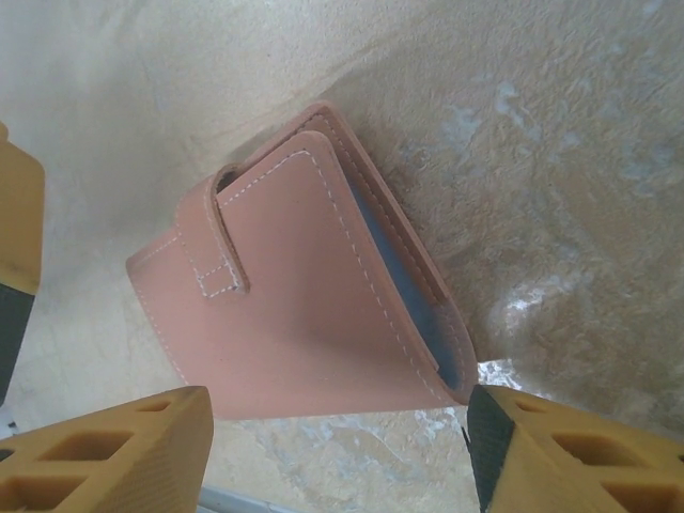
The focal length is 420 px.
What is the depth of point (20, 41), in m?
0.214
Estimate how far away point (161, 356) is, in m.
0.222
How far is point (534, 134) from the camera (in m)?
0.084
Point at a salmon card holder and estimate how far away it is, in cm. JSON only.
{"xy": [310, 299], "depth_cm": 9.8}
